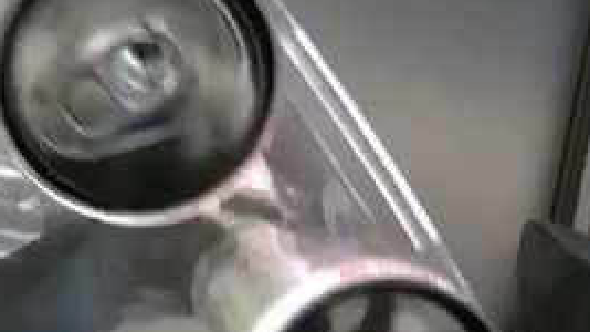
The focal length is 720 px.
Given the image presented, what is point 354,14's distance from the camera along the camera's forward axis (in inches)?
12.22

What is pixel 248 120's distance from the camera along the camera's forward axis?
13.8 centimetres

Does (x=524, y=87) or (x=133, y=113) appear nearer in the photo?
(x=133, y=113)

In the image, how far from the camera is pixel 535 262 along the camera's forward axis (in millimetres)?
104

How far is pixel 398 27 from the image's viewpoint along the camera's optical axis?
31.4 cm

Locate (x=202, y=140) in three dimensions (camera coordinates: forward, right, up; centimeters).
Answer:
(13.7, -1.8, 0.5)

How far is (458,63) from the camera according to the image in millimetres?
319

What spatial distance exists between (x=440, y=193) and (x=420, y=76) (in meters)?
0.051

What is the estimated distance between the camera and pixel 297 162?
0.304 meters

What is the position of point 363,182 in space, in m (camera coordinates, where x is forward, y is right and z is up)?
(0.310, 0.028, -0.007)

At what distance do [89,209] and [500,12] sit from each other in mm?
242

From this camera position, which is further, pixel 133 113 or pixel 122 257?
pixel 122 257

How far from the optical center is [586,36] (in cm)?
33.0

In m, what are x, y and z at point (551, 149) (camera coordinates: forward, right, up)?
(0.326, 0.113, 0.008)

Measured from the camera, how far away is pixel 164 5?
0.136 m

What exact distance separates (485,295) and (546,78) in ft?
0.327

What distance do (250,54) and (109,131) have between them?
0.101ft

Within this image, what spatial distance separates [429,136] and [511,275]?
70 millimetres

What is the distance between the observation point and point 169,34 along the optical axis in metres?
0.136
